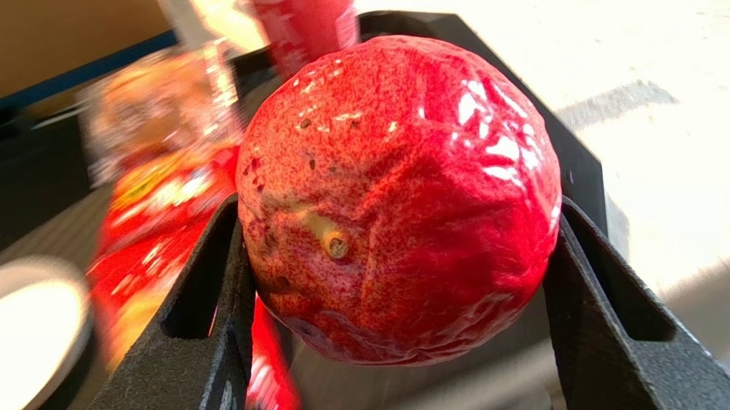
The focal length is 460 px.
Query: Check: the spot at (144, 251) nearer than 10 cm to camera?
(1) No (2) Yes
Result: 1
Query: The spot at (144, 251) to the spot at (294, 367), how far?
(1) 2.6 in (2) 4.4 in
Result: 2
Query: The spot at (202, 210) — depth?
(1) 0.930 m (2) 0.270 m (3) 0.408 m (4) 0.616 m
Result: 2
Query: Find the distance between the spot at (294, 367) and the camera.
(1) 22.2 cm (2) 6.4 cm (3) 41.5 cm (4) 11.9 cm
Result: 1
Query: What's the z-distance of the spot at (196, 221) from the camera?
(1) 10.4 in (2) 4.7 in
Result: 1
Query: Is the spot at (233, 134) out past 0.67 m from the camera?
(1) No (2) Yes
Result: 1
